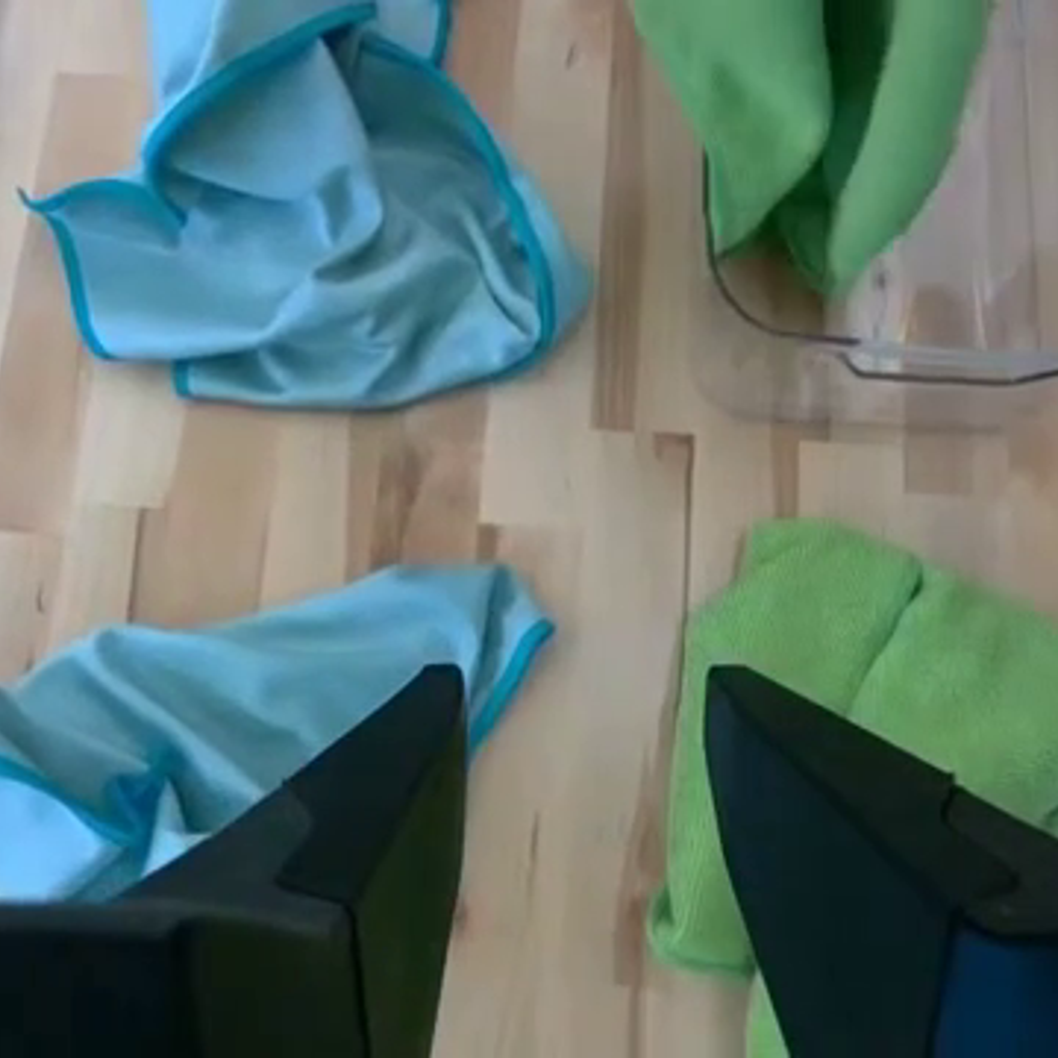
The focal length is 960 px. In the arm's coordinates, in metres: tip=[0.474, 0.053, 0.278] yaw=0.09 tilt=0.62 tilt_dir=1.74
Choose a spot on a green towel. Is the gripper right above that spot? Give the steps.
Green towel: at (818, 83)
Where the gripper would land: (569, 770)
Gap right in the picture: about 0.088 m
Gap up in the picture: about 0.224 m
Picture right, in the arm's axes = (cos(yaw), sin(yaw)) = (cos(0.09), sin(0.09)) = (0.996, 0.090)
Picture up, in the arm's axes = (-sin(yaw), cos(yaw)) = (-0.090, 0.996)
Move = gap right * picture right + gap up * picture up = 0.088 * (0.996, 0.090) + 0.224 * (-0.090, 0.996) = (0.067, 0.231) m
Target = tip + move = (0.474, 0.053) + (0.067, 0.231) = (0.541, 0.284) m
Distance to move = sqrt(0.067^2 + 0.231^2) = 0.241 m
Lined up (within 0.02 m)? 0.241 >= 0.02, so no
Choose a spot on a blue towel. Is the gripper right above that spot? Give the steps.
Blue towel: at (321, 254)
Where the gripper would land: (569, 770)
Gap right in the picture: about -0.098 m
Gap up in the picture: about 0.205 m
Picture right, in the arm's axes = (cos(yaw), sin(yaw)) = (cos(0.09), sin(0.09)) = (0.996, 0.090)
Picture up, in the arm's axes = (-sin(yaw), cos(yaw)) = (-0.090, 0.996)
Move = gap right * picture right + gap up * picture up = -0.098 * (0.996, 0.090) + 0.205 * (-0.090, 0.996) = (-0.116, 0.195) m
Target = tip + move = (0.474, 0.053) + (-0.116, 0.195) = (0.358, 0.248) m
Distance to move = sqrt((-0.116)^2 + 0.195^2) = 0.227 m
Lined up (within 0.02 m)? 0.227 >= 0.02, so no
